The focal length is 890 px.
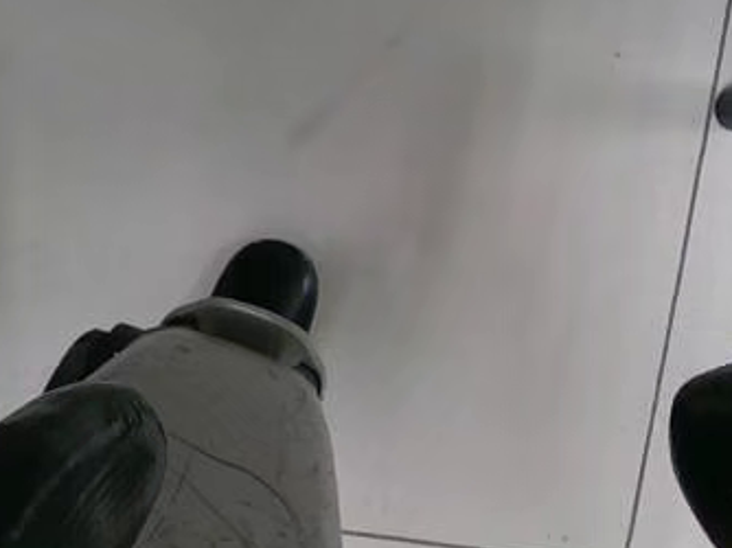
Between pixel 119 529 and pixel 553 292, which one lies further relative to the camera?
pixel 553 292

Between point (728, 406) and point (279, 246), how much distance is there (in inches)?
18.79

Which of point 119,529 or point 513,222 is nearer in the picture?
point 119,529

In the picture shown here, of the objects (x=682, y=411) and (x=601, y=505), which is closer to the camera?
(x=682, y=411)

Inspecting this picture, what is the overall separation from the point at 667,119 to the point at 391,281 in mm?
205

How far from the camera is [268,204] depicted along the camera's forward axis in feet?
1.876

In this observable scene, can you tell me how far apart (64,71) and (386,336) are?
265mm

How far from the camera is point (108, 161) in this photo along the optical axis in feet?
1.856

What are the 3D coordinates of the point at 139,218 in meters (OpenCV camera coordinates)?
(-0.146, -0.036, 0.569)

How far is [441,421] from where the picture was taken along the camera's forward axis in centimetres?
59.2

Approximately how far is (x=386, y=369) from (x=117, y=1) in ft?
0.950

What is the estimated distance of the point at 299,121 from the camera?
56.9cm

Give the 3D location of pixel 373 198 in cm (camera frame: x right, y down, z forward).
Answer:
(0.4, -4.8, 57.5)

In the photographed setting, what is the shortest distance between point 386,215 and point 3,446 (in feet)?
1.645

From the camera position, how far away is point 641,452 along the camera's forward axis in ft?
1.975

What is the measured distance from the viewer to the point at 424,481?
59.5cm

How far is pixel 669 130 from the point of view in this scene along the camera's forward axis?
0.581 metres

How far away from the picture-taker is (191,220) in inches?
22.44

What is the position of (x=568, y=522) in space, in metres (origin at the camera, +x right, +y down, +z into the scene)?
(0.138, 0.171, 0.605)

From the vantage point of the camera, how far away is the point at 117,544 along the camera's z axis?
0.086m

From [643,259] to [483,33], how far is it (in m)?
0.179
